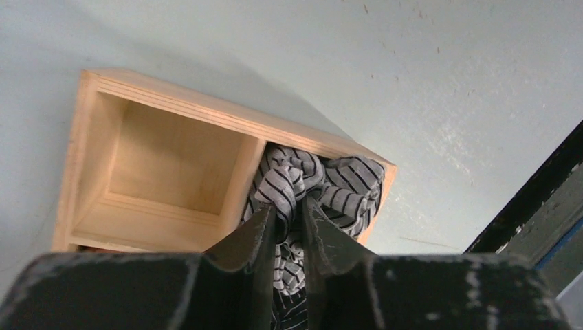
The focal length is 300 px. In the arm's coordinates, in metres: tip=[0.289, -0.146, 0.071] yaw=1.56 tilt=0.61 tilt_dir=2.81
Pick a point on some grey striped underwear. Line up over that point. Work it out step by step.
Grey striped underwear: pixel (341, 181)
Where the gripper would land: (272, 167)
Offset right in the image ≈ 0.024 m
Offset up in the image ≈ 0.011 m (measured parallel to the ground, though from here the point appears below the landing spot)
Image right, in the arm's axes = (cos(yaw), sin(yaw)) = (cos(1.56), sin(1.56)) = (0.011, 1.000)
Image up, in the arm's axes = (-sin(yaw), cos(yaw)) = (-1.000, 0.011)
Move = offset right × image right + offset up × image up = 0.024 × (0.011, 1.000) + 0.011 × (-1.000, 0.011) = (-0.011, 0.024) m
Goal = tip + move = (0.289, -0.146) + (-0.011, 0.024) = (0.278, -0.122) m
Length of the move = √((-0.011)² + 0.024²) = 0.026 m
Already lined up (within 0.02 m)? 0.026 ≥ 0.02, so no
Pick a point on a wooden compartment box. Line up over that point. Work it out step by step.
Wooden compartment box: pixel (166, 144)
Where the gripper would land: (272, 167)
Offset right in the image ≈ -0.067 m
Offset up in the image ≈ 0.020 m
Image right, in the arm's axes = (cos(yaw), sin(yaw)) = (cos(1.56), sin(1.56)) = (0.011, 1.000)
Image up, in the arm's axes = (-sin(yaw), cos(yaw)) = (-1.000, 0.011)
Move = offset right × image right + offset up × image up = -0.067 × (0.011, 1.000) + 0.020 × (-1.000, 0.011) = (-0.021, -0.067) m
Goal = tip + move = (0.289, -0.146) + (-0.021, -0.067) = (0.268, -0.213) m
Length of the move = √((-0.021)² + (-0.067)²) = 0.070 m
Already lined up (within 0.02 m)? 0.070 ≥ 0.02, so no
